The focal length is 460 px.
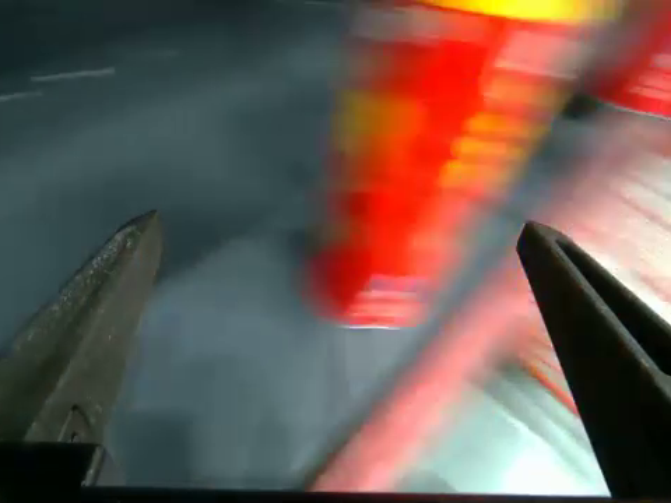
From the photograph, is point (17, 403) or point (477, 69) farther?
point (477, 69)

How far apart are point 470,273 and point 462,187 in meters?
0.130

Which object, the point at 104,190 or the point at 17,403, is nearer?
the point at 17,403

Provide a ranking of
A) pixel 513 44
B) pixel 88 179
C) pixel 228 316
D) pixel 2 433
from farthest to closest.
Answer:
pixel 88 179 → pixel 228 316 → pixel 513 44 → pixel 2 433

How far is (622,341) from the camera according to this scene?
0.089m

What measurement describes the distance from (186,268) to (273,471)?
0.128 m

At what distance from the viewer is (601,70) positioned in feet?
1.540

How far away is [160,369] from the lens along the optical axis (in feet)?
0.761

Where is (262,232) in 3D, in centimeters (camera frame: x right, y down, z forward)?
(-4.9, -1.2, 30.7)

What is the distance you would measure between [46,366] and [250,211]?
0.250 meters

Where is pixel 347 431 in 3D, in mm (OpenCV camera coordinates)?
(5, 87, 227)

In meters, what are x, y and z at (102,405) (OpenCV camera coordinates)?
(-0.045, 0.030, 0.086)

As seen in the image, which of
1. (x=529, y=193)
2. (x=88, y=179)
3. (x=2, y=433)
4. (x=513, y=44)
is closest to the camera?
(x=2, y=433)

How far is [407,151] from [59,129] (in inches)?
10.72

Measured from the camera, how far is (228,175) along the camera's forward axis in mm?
338

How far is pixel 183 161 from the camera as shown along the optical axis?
339mm

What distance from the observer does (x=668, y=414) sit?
0.077m

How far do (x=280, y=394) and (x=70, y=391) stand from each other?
16.7 cm

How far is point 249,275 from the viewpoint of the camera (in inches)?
11.07

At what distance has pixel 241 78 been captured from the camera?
40.5 cm

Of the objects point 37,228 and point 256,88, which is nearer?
point 37,228

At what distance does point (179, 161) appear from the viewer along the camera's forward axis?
0.338 meters

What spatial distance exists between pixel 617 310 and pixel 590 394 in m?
0.018
